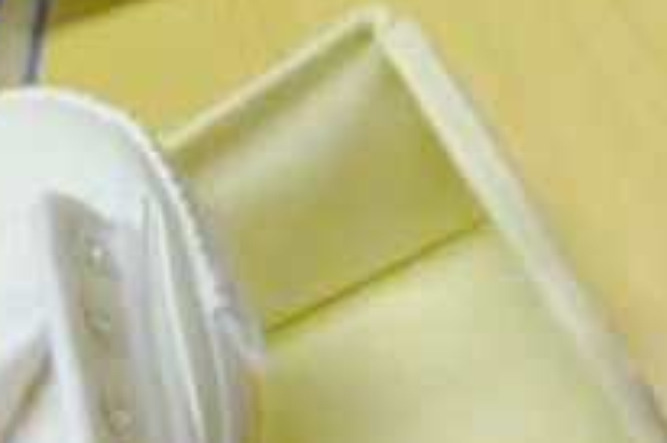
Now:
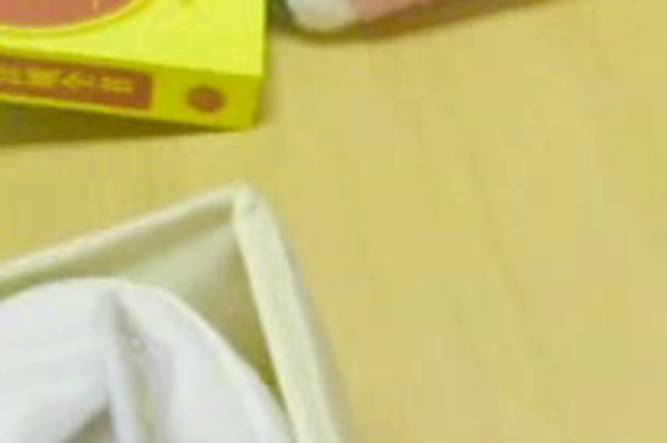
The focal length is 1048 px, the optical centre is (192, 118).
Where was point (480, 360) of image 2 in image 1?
[636, 121]
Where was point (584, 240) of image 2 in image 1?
out of view
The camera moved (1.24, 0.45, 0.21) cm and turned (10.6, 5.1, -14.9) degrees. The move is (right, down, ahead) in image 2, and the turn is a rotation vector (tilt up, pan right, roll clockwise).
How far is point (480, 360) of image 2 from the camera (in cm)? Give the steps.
Match in image 1: (636, 121)
Lens distortion: too large to triangulate
Estimated depth ≈ 38.3 cm
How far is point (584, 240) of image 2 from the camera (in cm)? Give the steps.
Match in image 1: out of view, so can't triangulate
Estimated depth ≈ 41.5 cm
